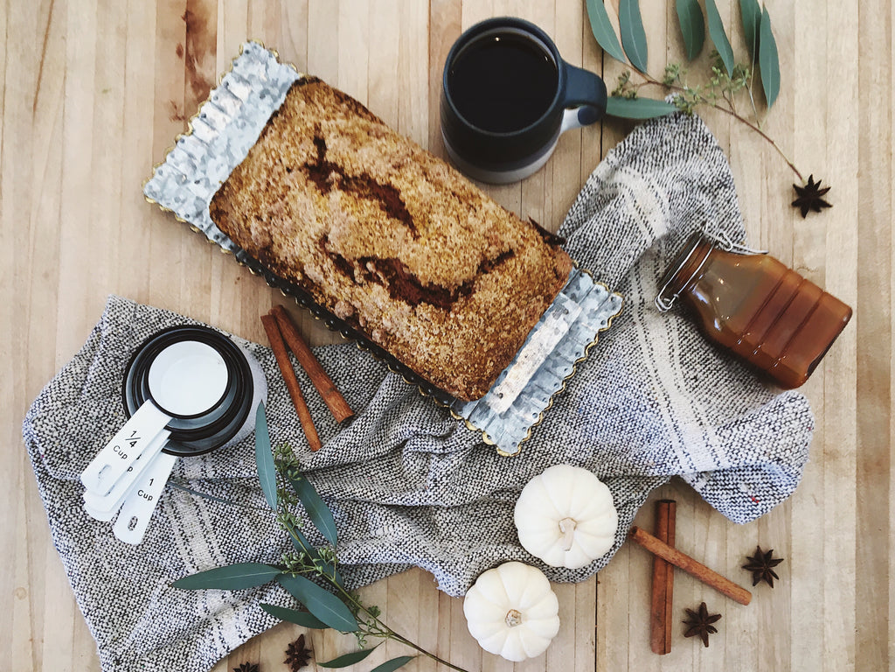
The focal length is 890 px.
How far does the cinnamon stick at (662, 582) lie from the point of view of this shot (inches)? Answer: 25.8 in
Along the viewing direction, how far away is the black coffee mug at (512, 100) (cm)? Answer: 58.2 cm
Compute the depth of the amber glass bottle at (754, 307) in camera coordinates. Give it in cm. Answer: 60.9 cm
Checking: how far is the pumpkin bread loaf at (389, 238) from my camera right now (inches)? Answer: 22.4 in
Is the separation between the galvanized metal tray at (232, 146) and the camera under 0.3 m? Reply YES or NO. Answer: NO
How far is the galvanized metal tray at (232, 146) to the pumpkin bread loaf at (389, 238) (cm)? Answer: 14.6 cm
